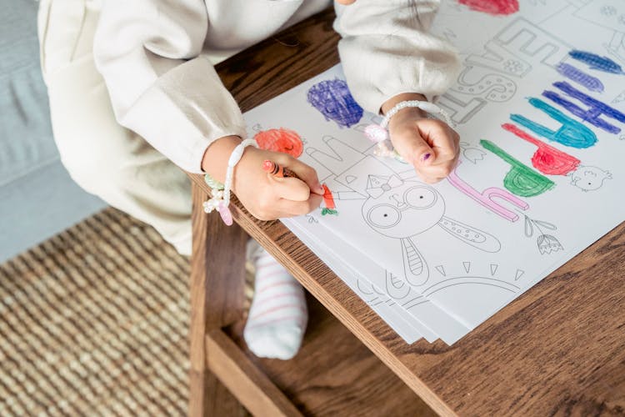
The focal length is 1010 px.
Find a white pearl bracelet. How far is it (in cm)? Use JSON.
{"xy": [382, 128], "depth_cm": 92.1}
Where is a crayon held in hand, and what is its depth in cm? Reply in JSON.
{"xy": [277, 169], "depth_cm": 82.9}
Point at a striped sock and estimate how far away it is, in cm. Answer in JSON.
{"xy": [275, 310], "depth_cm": 115.3}
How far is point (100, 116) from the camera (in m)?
1.07
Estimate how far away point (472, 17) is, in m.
1.03
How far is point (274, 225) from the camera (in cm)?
85.6
